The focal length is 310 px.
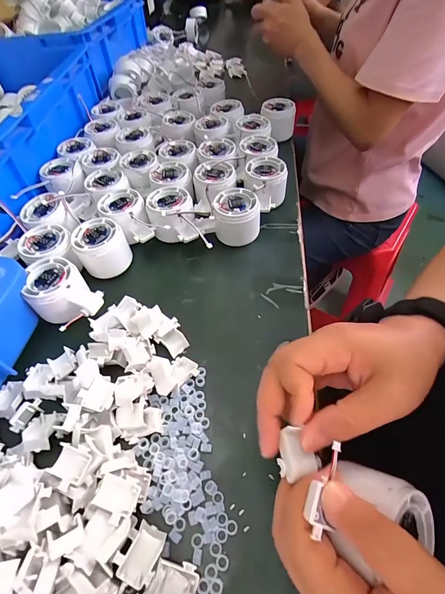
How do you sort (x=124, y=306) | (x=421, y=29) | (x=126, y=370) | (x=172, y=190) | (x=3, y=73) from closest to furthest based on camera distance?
(x=126, y=370) < (x=124, y=306) < (x=172, y=190) < (x=421, y=29) < (x=3, y=73)

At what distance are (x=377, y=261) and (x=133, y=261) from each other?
691 mm

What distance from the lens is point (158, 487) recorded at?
0.802 feet

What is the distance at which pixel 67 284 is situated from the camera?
319mm

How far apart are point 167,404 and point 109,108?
538 mm

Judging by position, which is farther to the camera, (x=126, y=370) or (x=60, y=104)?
(x=60, y=104)

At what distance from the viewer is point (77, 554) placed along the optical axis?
20.5 cm

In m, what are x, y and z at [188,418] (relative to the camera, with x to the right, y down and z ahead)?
(-0.030, 0.107, 0.275)

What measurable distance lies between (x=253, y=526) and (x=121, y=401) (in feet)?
0.47

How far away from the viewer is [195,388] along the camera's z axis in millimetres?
293

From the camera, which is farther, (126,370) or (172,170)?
(172,170)

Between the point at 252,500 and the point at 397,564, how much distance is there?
12.2cm

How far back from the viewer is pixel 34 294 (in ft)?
1.02

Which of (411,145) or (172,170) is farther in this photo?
(411,145)

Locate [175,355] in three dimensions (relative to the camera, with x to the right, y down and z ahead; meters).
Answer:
(-0.048, 0.059, 0.318)

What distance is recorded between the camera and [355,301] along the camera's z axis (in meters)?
0.96

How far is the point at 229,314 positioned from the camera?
1.135 ft

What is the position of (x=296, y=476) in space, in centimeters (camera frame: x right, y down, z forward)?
(4.5, 10.8, 18.8)

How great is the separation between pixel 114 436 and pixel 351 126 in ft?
2.02

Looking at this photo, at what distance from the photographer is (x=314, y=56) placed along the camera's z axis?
537 millimetres

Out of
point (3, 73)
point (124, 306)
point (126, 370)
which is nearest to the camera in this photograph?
point (126, 370)

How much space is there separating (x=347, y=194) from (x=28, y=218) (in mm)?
630

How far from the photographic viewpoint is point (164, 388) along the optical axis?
0.952 ft
